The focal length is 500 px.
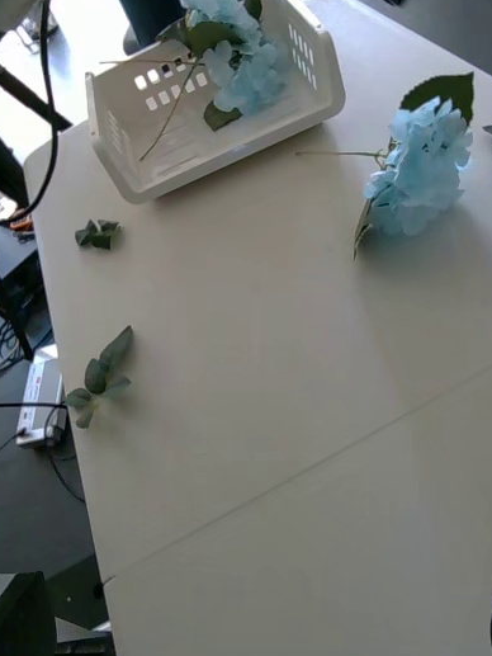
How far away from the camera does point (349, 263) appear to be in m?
0.604

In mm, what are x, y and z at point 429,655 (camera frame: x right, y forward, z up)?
(140, 366, -250)

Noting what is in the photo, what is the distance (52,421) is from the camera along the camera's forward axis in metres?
1.589

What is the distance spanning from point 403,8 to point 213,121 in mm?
2057

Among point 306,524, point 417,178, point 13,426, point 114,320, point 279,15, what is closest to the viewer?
point 306,524

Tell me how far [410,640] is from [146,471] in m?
0.298

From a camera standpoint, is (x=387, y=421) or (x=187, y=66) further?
(x=187, y=66)

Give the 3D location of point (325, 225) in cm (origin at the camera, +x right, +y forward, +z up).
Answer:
(10.4, 65.2, 13.4)

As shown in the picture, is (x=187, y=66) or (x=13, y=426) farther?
(x=13, y=426)

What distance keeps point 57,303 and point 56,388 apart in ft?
3.336

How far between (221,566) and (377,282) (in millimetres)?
346

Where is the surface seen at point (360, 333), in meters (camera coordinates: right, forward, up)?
(0.126, 0.545, -0.006)

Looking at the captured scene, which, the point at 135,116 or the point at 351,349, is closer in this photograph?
the point at 351,349

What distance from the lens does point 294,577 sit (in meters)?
0.428

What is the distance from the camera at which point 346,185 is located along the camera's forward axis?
0.680 m

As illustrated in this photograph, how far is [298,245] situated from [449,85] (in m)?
0.246

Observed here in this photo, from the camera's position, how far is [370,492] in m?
0.447

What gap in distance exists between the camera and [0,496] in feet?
5.190

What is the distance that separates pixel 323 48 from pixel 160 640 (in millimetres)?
735

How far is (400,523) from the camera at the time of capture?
425 mm

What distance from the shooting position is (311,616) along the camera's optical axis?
408mm

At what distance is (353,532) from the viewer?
0.434 m

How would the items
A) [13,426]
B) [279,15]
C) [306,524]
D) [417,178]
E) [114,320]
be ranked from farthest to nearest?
[13,426], [279,15], [114,320], [417,178], [306,524]
